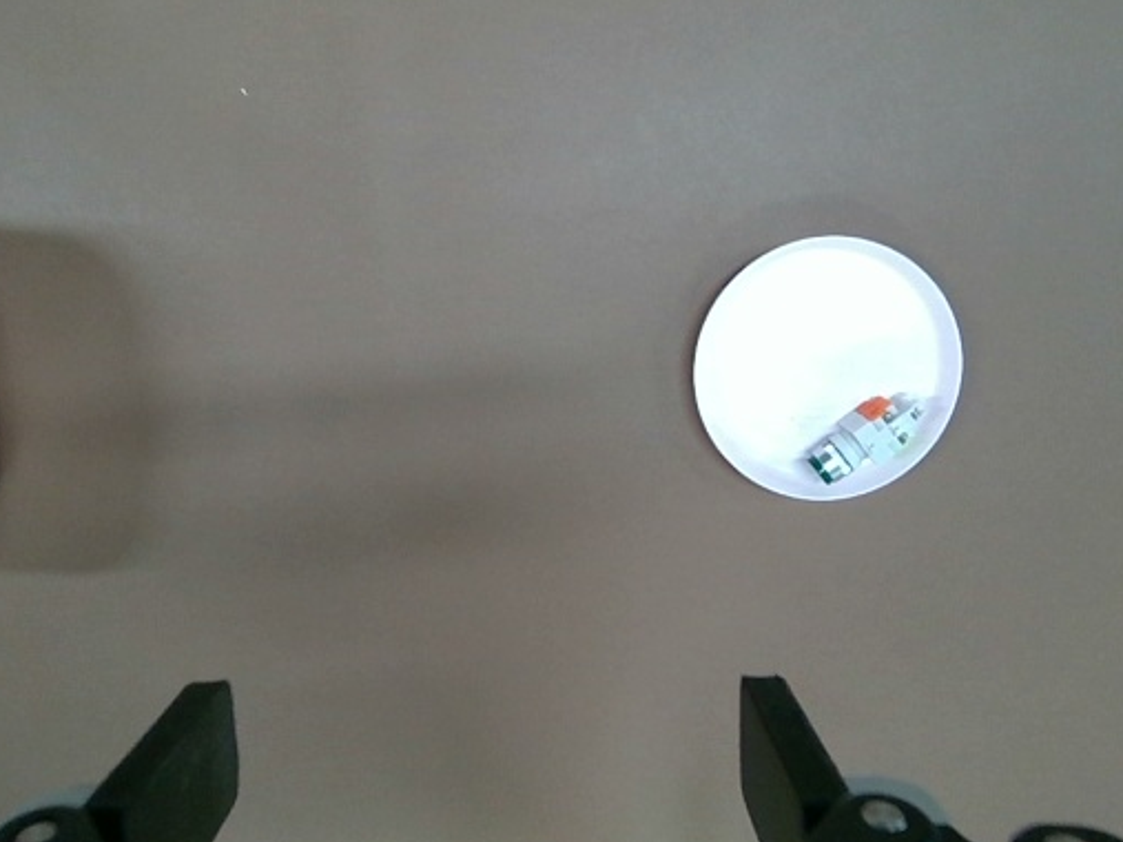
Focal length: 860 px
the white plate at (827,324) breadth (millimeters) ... 185
